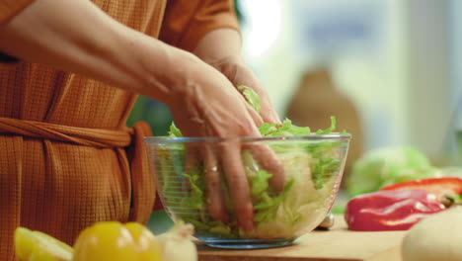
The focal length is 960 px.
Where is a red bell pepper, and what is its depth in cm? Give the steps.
Pixel: (390, 210)
Edges: (345, 216), (441, 204)
Size in the image = √((441 - 345)² + (216 - 204)²) = 97 px
True size ≈ 12.0 cm
Distance = focal length · true size / size in the image = 960 · 12.0 / 97 = 118.8 cm
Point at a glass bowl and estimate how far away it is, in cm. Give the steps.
Pixel: (269, 204)
Edges: (156, 182), (338, 184)
Size in the image = √((338 - 156)² + (184 - 182)²) = 182 px
True size ≈ 18.3 cm
Distance = focal length · true size / size in the image = 960 · 18.3 / 182 = 96.5 cm
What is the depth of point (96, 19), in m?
0.864
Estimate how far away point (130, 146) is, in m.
1.225
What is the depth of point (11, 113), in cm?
108.2
